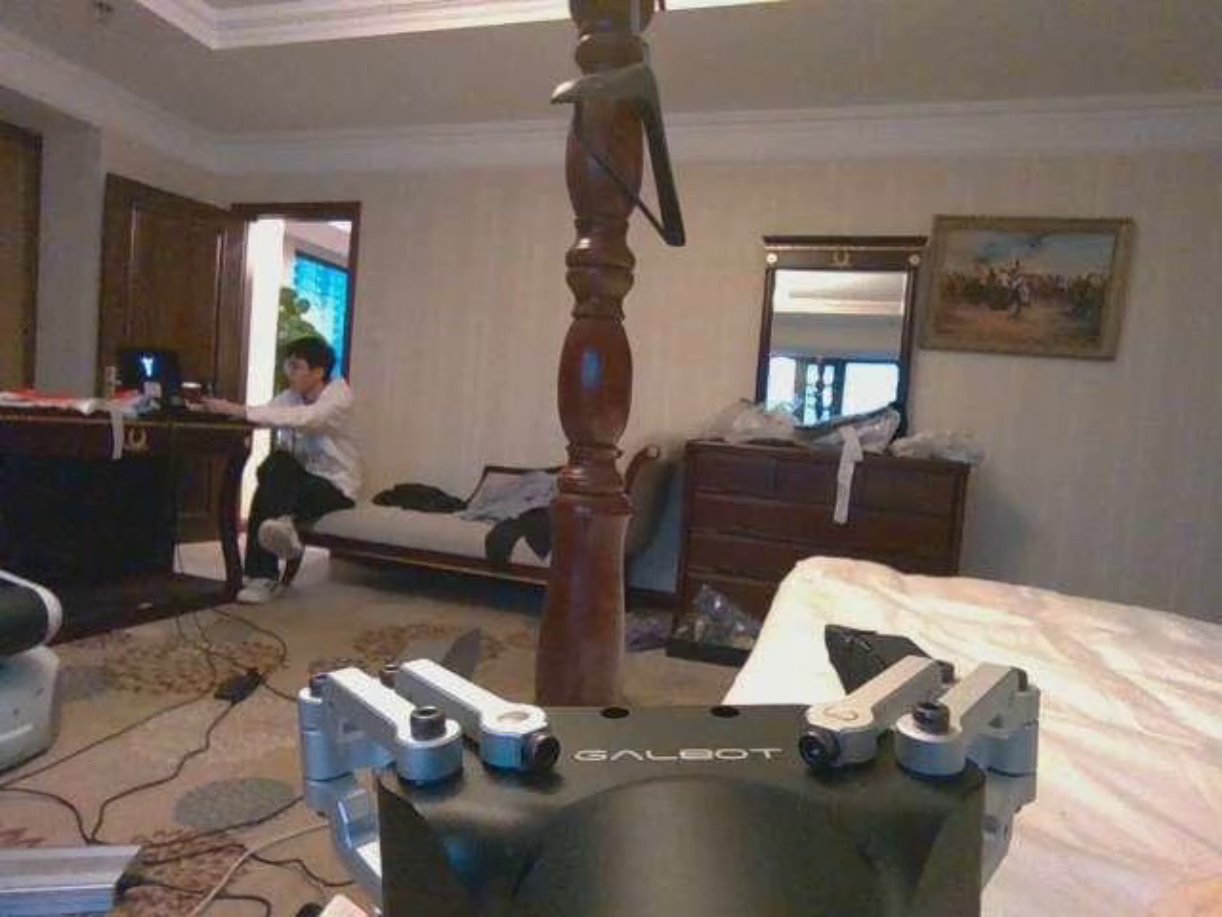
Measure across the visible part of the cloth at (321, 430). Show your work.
Real size: about 39.6 cm
Edge pixels: (298, 457), (352, 395)
Apparent size = sqrt((352 - 298)^2 + (457 - 395)^2) = 82 px
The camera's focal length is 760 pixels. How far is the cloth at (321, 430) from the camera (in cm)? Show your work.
Depth = focal length * real size / apparent size = 760 * 39.6 / 82 = 367.0 cm
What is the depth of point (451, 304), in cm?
428.2
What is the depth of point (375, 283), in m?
4.421
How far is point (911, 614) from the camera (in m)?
1.326
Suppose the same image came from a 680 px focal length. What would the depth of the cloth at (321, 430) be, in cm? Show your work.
Depth = focal length * real size / apparent size = 680 * 39.6 / 82 = 328.4 cm
